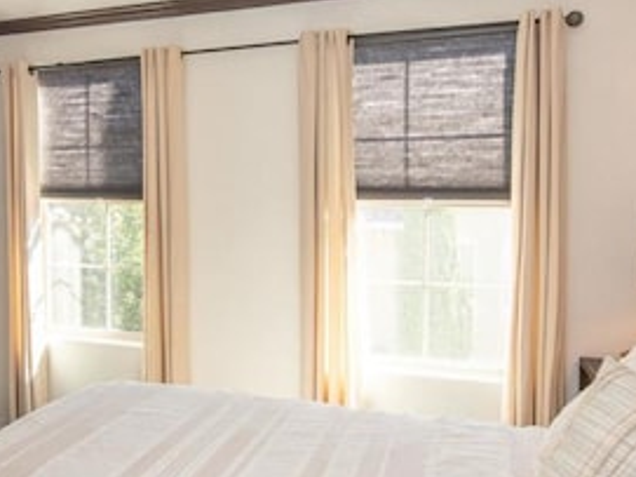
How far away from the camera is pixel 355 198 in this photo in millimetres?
3068

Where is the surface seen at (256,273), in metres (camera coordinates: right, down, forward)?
(-0.35, 0.18, 3.27)

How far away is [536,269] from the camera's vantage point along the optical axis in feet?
9.64

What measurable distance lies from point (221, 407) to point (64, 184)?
6.56ft

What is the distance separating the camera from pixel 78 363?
143 inches

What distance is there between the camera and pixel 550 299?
291 centimetres

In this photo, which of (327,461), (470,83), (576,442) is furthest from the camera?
(470,83)

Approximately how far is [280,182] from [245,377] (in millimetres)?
1056

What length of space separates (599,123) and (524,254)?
67cm

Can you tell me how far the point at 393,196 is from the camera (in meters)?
3.07

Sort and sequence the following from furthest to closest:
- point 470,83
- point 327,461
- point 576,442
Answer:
point 470,83 → point 327,461 → point 576,442

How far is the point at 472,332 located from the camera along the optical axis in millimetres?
3187

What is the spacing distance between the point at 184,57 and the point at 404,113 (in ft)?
3.99

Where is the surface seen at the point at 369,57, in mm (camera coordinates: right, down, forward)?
(231, -893, 3028)

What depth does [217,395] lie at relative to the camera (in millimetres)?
2245

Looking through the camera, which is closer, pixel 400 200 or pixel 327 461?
pixel 327 461

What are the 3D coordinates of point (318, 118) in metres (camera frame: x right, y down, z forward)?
(-0.02, -0.60, 3.03)

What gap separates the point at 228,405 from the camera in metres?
2.15

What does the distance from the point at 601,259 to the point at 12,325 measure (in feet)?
10.3

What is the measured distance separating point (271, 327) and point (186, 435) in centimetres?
142

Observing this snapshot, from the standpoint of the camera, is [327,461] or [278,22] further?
[278,22]

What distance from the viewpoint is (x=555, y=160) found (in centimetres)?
285

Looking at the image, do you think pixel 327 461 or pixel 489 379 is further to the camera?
pixel 489 379
